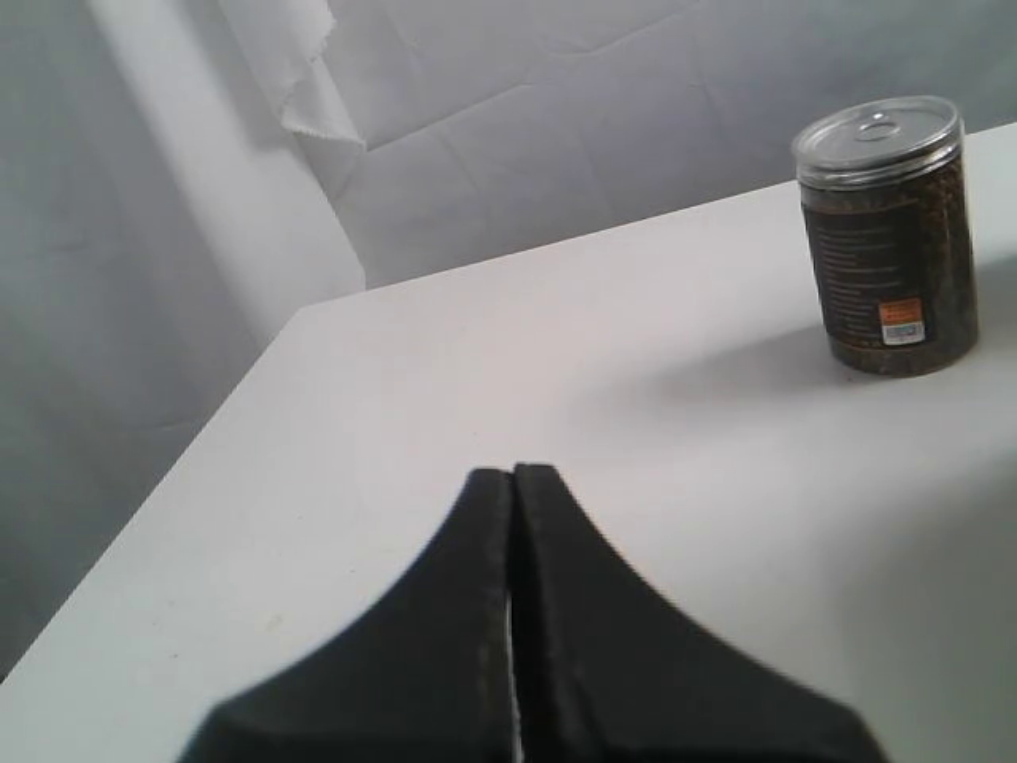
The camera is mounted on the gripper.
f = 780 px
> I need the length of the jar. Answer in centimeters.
13.4 cm
